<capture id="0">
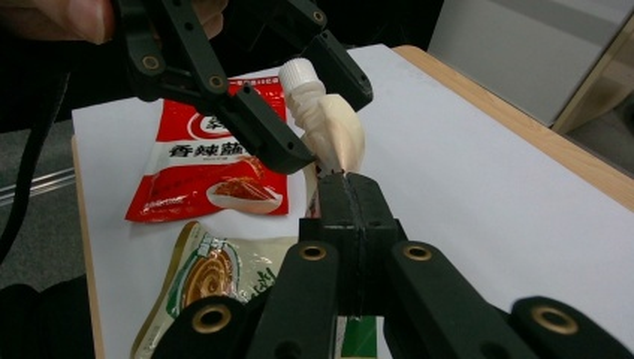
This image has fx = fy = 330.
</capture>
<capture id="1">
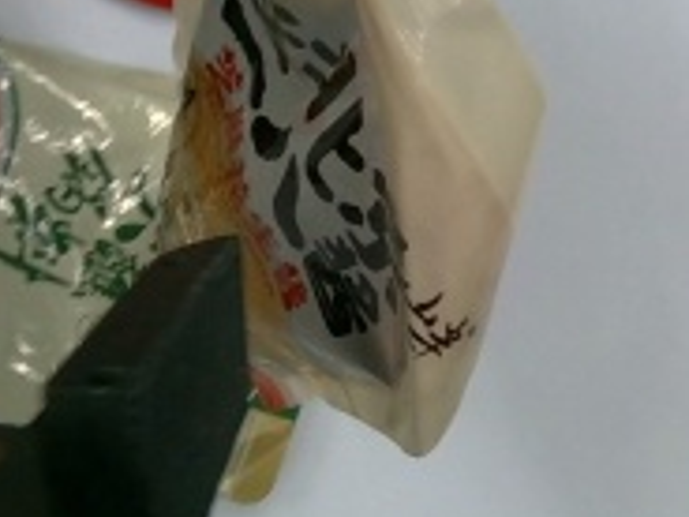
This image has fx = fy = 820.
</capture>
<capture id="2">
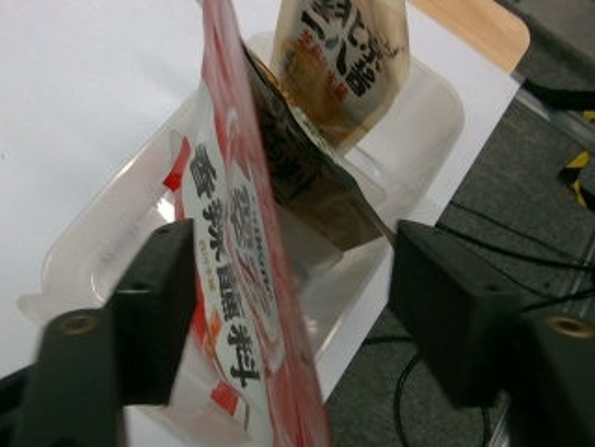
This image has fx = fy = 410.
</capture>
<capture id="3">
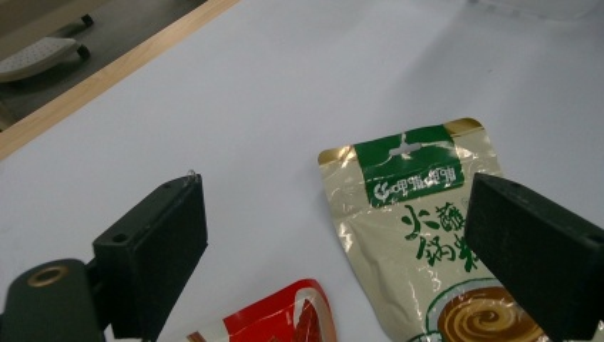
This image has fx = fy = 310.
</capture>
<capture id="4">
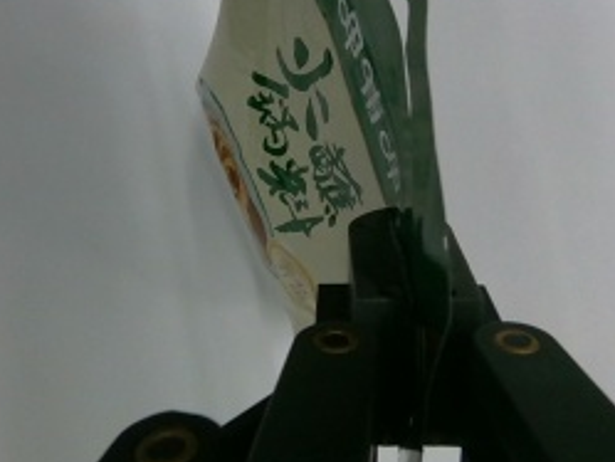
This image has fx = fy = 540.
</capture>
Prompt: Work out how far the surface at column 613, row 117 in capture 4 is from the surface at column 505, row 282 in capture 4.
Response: 11.0 cm

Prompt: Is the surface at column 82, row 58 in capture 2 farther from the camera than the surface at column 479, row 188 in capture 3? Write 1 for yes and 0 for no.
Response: 1

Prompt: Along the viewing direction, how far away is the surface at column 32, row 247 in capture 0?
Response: 100.4 cm

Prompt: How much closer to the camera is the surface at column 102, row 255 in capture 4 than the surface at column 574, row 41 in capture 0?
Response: 93.3 cm

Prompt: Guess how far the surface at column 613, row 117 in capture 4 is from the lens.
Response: 27.4 cm

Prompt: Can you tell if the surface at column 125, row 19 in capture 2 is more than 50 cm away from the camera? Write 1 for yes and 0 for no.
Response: 0

